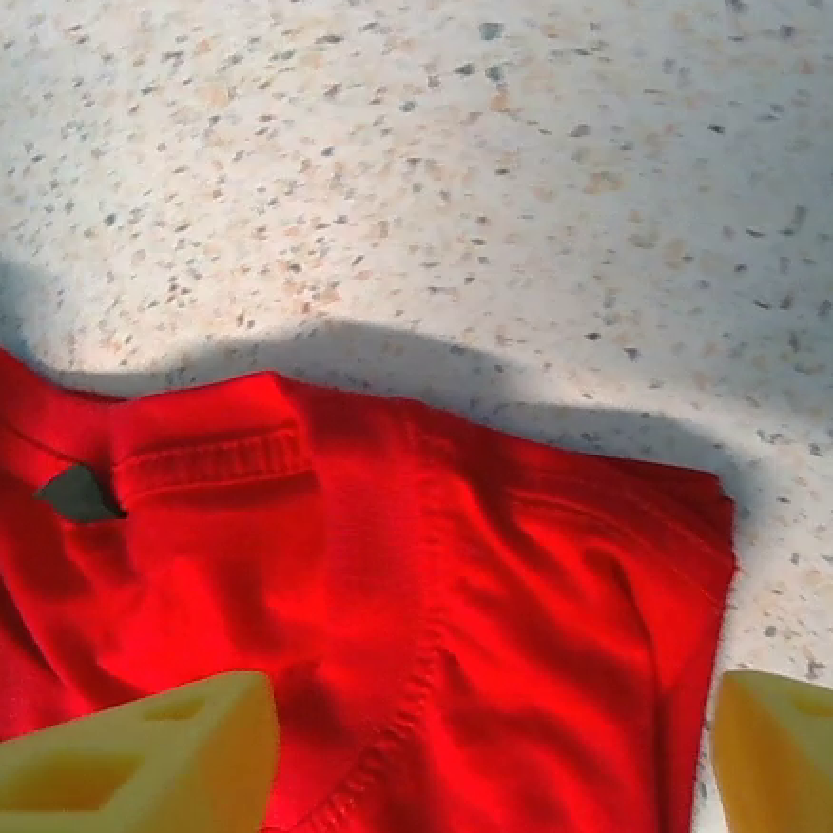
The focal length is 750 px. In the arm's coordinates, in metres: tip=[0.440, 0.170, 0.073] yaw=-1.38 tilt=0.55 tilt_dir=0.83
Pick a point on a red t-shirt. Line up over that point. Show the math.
Red t-shirt: at (476, 609)
Going straight down, the gripper lands at: (578, 616)
Offset right in the image: about -0.020 m
Offset up in the image: about 0.000 m
Image right, in the arm's axes = (cos(yaw), sin(yaw)) = (cos(-1.38), sin(-1.38)) = (0.190, -0.982)
Image up, in the arm's axes = (-sin(yaw), cos(yaw)) = (0.982, 0.190)
Move = offset right * image right + offset up * image up = -0.020 * (0.190, -0.982) + 0.000 * (0.982, 0.190) = (-0.004, 0.020) m
Target = tip + move = (0.440, 0.170) + (-0.004, 0.020) = (0.436, 0.190) m
Distance to move = sqrt((-0.004)^2 + 0.020^2) = 0.02040 m
Lined up to begin with (within 0.02 m)? 0.02040 >= 0.02, so no
